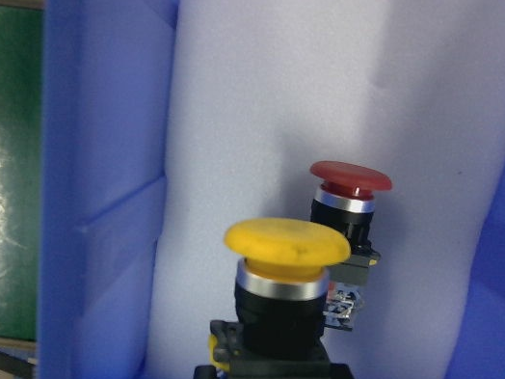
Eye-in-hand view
> When you look at this picture and think about how far things are from the camera, which would you say is nearer, the yellow-capped button at (284, 249) or the red-capped button at (348, 180)?
The yellow-capped button is the nearer one.
> I need the length of the yellow-capped button at (284, 249). Give it in centimetres.
I'd put the yellow-capped button at (284, 249) at 4.1 centimeters.
> What distance separates the red-capped button at (348, 180) from the yellow-capped button at (284, 249), in centimetres?
My estimate is 7.0 centimeters.
